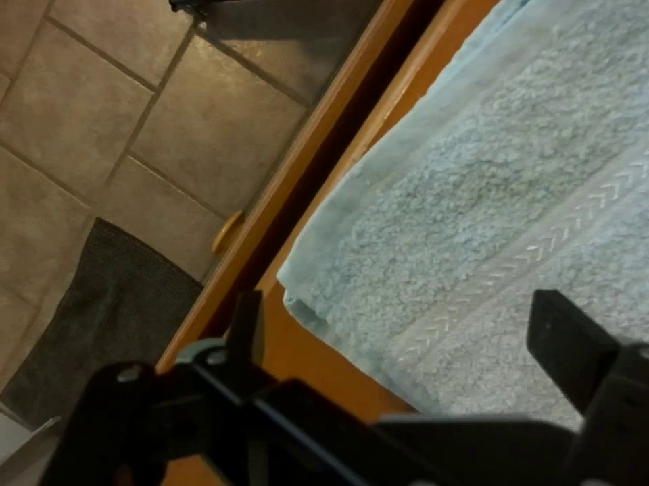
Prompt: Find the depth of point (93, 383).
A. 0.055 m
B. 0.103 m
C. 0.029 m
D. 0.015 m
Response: B

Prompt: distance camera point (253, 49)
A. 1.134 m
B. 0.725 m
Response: A

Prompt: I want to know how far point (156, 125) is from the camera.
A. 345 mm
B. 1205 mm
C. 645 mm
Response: B

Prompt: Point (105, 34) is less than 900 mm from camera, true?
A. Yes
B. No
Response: B

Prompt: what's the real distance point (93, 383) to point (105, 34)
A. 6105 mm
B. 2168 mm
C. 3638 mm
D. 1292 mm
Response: D

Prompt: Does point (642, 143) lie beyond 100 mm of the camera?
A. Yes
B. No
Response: A

